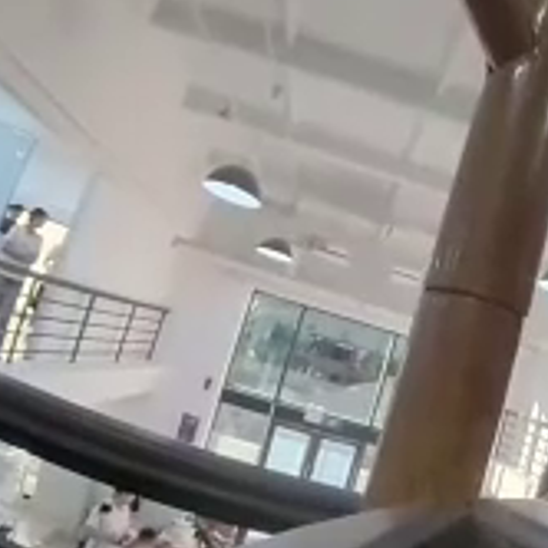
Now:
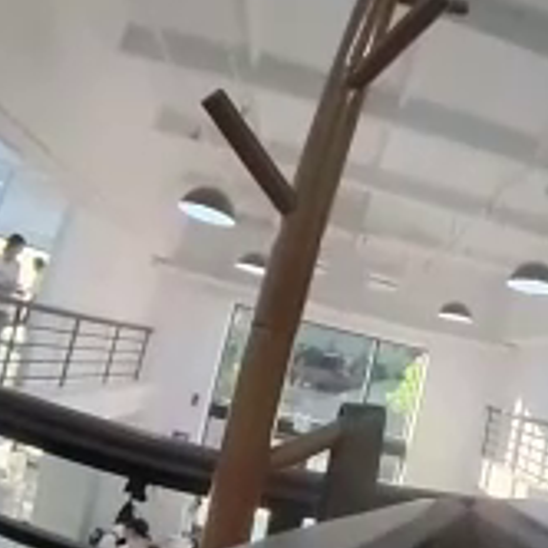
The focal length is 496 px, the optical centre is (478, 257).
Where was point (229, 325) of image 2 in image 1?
[247, 310]
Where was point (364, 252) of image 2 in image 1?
[388, 244]
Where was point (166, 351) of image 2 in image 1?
[181, 332]
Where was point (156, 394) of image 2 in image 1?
[168, 375]
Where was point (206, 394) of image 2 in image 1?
[219, 378]
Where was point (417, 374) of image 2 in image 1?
hidden
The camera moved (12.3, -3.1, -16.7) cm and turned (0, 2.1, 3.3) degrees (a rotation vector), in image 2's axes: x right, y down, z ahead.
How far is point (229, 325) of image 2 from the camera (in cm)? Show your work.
Same point in image 1: (247, 310)
Lens distortion: too large to triangulate
Depth ≈ 634.7 cm
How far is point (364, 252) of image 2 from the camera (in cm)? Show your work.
Same point in image 1: (388, 244)
Lens distortion: small
Corrected for the turn = (388, 244) rotated by (0, -2.1, -3.3) degrees = (368, 250)
Disparity in x = 368 - 364 = 4 px, too small to triangulate
Depth ≈ 678.9 cm
